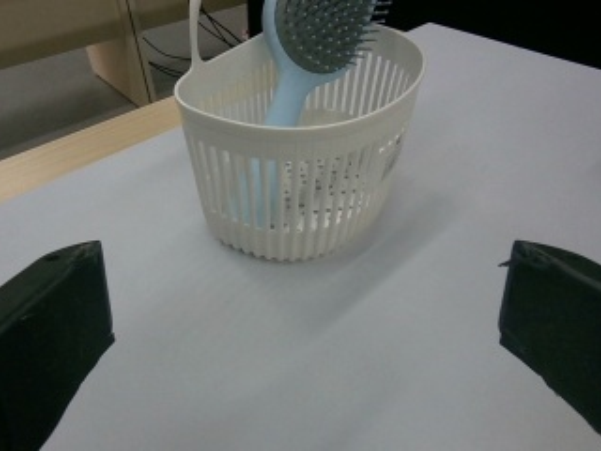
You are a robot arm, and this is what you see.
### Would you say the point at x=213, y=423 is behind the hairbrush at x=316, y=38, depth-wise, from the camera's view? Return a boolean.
False

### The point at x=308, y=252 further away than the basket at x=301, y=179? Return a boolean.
True

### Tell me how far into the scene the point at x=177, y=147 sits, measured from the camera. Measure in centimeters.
35.7 cm

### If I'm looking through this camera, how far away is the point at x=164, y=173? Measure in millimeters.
328 mm

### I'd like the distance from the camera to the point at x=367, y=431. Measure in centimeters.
19.2 cm

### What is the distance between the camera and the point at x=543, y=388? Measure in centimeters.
21.4 cm

